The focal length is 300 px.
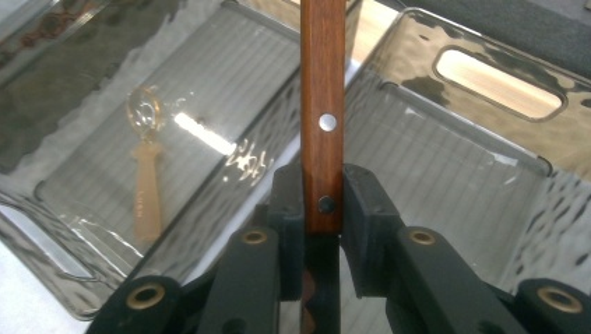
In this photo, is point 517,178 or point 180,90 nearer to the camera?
point 517,178

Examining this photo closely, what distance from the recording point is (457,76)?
9.01 inches

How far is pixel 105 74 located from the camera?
249 millimetres

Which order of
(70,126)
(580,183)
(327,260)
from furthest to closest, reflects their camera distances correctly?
(70,126)
(580,183)
(327,260)

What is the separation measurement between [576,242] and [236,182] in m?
0.198

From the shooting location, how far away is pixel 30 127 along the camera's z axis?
0.218 meters

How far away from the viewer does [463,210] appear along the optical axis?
23.0 centimetres

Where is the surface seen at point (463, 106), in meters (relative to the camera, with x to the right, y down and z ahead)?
(0.137, -0.049, 0.247)

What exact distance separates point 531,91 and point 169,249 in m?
0.250

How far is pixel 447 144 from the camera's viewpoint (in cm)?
25.0

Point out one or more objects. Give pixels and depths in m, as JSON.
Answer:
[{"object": "pale spoon", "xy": [146, 189], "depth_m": 0.240}, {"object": "knife handle", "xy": [323, 105], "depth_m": 0.084}]

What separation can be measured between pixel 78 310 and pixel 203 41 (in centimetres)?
24.6

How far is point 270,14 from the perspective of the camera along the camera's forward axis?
0.301 metres

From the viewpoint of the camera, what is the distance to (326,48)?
0.083m

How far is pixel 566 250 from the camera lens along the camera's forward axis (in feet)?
0.560

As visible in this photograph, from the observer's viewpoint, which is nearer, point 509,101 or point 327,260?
point 327,260

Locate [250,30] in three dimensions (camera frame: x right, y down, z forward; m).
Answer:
(-0.044, -0.135, 0.299)

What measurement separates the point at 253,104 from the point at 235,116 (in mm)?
20
